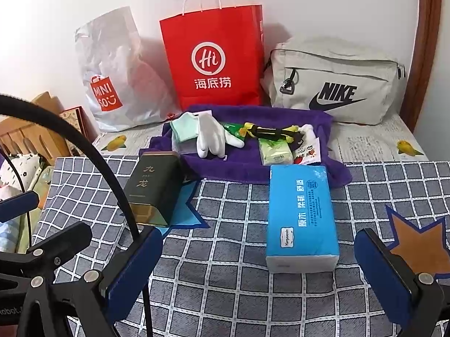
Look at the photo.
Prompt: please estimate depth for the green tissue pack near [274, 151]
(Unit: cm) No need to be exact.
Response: ~41 cm

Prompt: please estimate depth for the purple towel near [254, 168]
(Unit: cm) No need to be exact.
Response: ~38 cm

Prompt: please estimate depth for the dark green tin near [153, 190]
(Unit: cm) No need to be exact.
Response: ~32 cm

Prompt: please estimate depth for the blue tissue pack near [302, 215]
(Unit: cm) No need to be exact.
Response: ~28 cm

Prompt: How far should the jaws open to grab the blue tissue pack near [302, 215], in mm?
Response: ~86 mm

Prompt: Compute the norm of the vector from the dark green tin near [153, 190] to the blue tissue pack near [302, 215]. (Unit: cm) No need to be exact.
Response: ~22 cm

